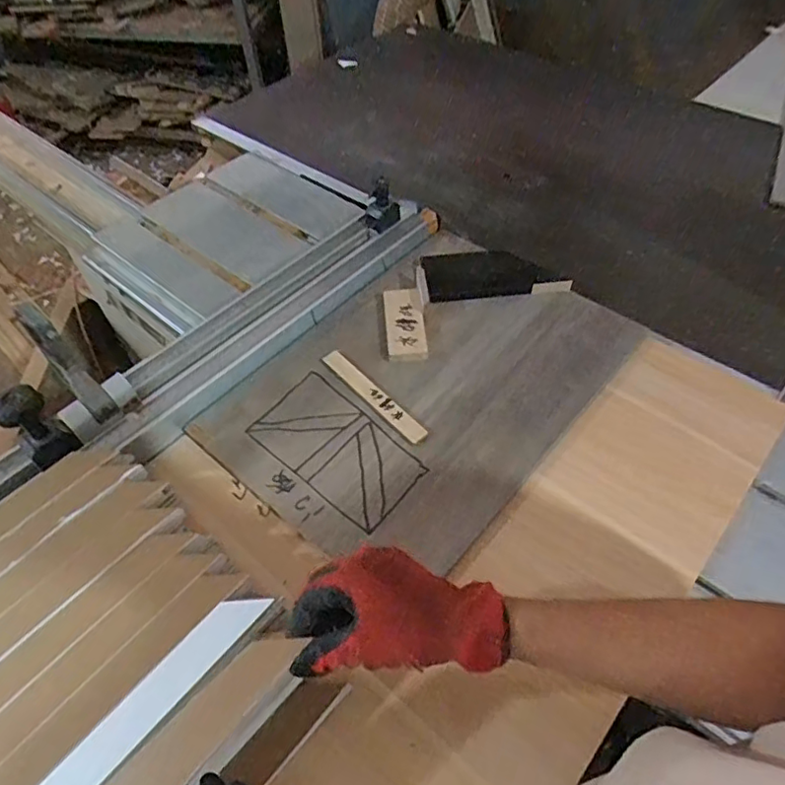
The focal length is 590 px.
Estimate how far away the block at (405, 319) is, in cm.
79.9
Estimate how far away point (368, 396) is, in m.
0.725
